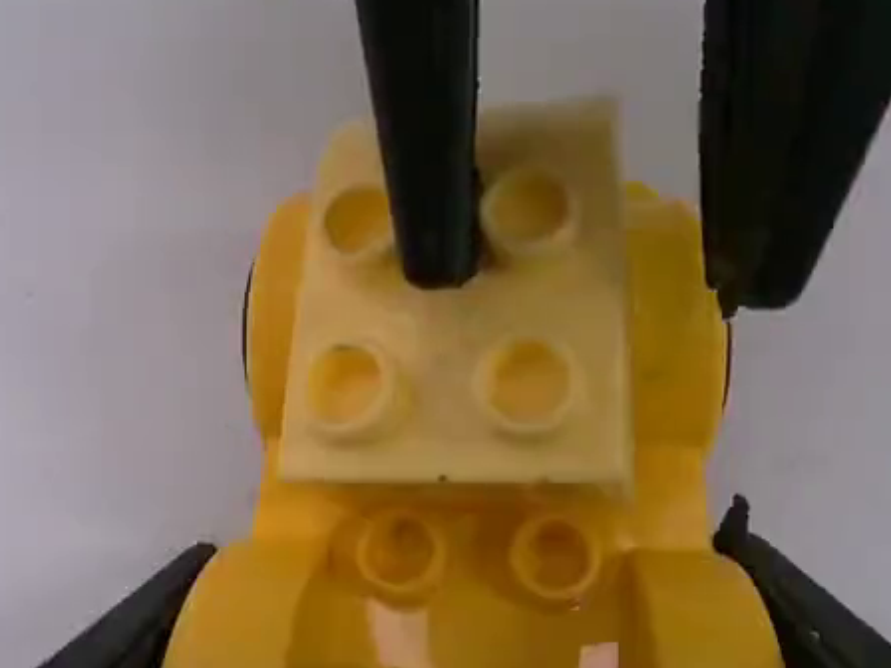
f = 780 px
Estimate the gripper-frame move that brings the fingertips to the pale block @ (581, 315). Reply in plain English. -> Should be 10mm to the right, 39mm up and 4mm back.
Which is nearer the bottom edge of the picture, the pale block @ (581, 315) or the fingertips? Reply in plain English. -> The fingertips are closer to the bottom edge than the pale block @ (581, 315).
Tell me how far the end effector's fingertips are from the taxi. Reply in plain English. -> 17mm, roughly.
